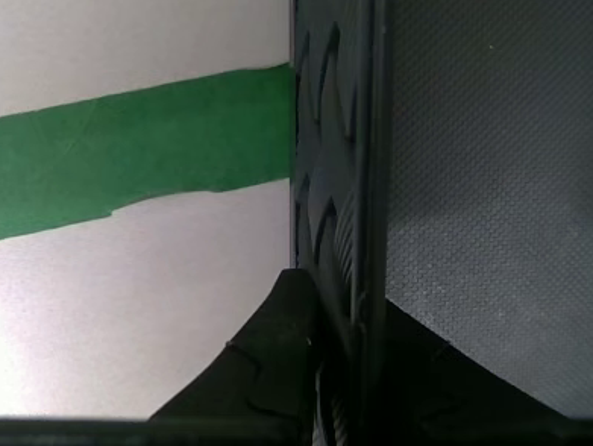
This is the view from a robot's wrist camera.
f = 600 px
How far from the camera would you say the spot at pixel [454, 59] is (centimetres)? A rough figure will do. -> approximately 13 centimetres
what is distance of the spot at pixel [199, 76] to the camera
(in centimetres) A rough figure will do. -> approximately 12 centimetres
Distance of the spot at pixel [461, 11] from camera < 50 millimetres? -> no
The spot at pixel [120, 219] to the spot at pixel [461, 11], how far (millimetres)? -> approximately 86 millimetres
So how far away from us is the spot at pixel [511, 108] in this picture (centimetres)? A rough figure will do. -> approximately 14 centimetres
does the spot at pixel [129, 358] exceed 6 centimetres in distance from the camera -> yes
